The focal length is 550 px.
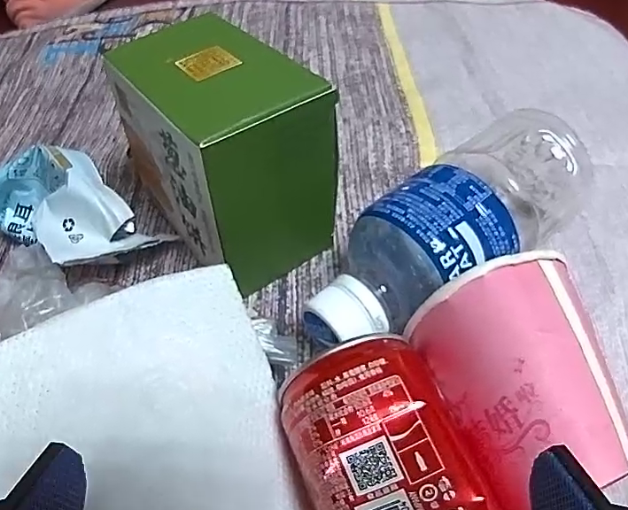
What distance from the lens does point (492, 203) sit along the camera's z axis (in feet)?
0.685

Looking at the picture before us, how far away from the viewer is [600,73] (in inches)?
15.16

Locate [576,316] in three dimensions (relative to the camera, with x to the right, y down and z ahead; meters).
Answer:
(0.090, 0.020, 0.172)

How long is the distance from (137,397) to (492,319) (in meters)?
0.119

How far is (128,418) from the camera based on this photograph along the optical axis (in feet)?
0.532

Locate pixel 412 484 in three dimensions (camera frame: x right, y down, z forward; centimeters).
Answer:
(2.9, 6.7, 14.7)

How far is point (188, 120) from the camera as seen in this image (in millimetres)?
186

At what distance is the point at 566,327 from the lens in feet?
0.550

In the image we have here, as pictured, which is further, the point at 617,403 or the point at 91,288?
the point at 91,288

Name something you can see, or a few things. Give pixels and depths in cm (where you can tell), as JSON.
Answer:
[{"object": "tipped pink cup", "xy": [523, 371], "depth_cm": 16.1}, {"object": "crumpled blue-white wrapper", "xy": [52, 204], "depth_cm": 24.2}, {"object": "white tissue", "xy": [114, 469], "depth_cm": 15.1}, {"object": "green box", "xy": [229, 150], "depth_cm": 18.5}, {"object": "red can", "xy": [395, 479], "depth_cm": 14.9}, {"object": "clear bottle", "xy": [460, 220]}]

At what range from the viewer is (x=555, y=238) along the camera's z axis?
0.269 metres

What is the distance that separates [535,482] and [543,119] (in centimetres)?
18.8

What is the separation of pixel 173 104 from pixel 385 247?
0.097m

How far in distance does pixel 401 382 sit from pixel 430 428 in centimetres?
1.7

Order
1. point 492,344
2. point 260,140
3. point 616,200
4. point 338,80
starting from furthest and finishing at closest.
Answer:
point 338,80, point 616,200, point 260,140, point 492,344

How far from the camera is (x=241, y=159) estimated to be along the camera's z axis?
0.192m

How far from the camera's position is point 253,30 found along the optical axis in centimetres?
41.8

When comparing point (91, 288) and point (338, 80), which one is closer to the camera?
point (91, 288)
